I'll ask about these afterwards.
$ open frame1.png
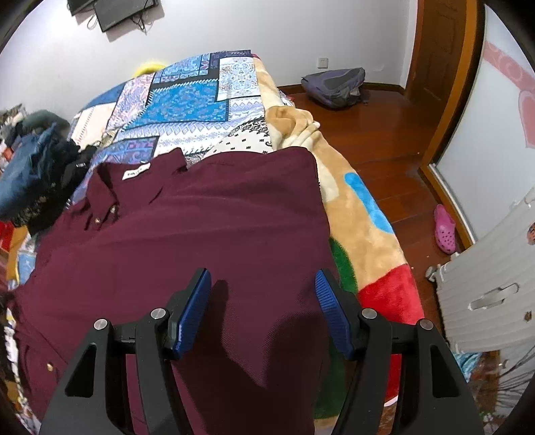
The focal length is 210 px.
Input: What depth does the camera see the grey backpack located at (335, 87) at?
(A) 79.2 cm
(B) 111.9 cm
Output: B
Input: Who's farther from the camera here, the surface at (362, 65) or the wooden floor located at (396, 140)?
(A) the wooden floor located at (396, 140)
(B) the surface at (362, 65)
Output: B
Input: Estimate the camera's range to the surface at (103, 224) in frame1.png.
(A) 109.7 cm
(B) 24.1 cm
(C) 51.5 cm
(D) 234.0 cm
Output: B
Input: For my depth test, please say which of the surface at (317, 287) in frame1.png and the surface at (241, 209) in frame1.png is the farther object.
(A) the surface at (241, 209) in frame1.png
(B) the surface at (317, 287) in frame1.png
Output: A
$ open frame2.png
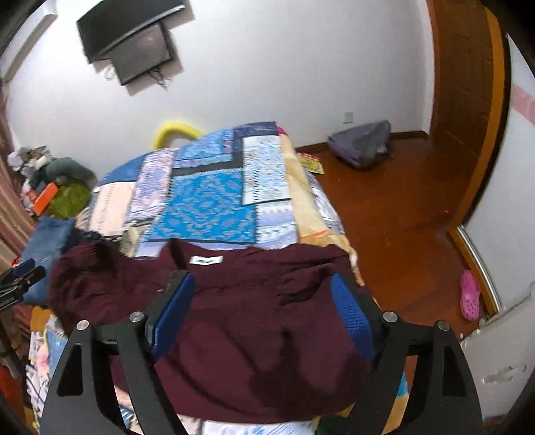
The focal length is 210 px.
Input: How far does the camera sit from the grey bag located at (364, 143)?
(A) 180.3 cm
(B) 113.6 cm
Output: B
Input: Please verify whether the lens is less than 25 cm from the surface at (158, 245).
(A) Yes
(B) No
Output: B
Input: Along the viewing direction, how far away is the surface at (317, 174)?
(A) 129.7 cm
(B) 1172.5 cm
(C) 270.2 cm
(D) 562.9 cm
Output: A
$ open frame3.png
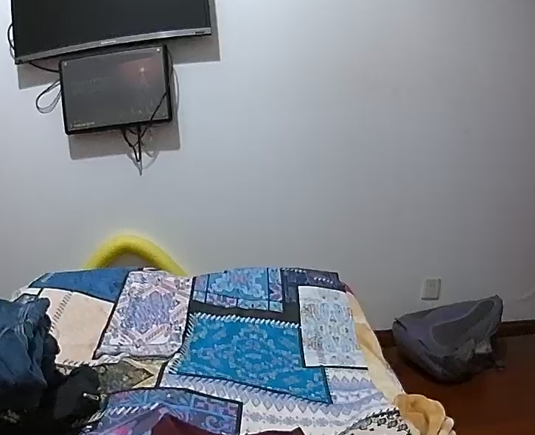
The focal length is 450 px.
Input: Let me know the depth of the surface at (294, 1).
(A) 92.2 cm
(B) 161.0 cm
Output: B
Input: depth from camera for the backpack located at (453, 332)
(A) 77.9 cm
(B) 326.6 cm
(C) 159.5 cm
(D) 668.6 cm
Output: C
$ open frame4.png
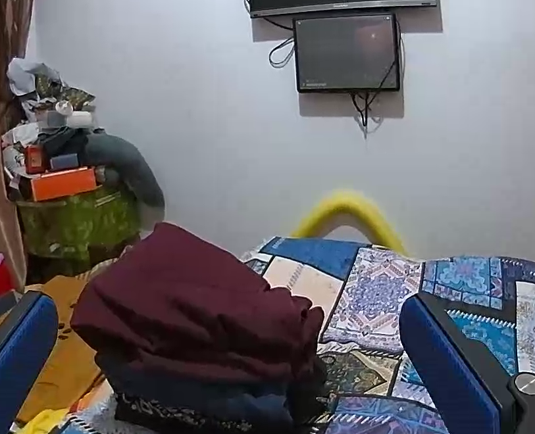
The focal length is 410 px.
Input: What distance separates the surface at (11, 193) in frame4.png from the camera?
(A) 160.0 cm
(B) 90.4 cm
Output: A
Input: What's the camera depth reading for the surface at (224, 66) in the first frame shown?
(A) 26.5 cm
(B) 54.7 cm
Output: B
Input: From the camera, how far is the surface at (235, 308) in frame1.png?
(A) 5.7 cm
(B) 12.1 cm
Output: B
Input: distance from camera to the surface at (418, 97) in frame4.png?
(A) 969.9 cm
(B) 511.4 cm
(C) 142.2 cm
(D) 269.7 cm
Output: C
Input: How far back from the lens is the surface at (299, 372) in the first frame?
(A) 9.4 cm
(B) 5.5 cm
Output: A
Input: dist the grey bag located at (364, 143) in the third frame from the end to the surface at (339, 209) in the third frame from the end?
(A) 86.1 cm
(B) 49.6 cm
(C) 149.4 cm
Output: B
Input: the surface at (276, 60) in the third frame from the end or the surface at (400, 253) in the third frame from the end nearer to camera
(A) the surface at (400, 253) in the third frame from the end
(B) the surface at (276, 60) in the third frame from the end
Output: A
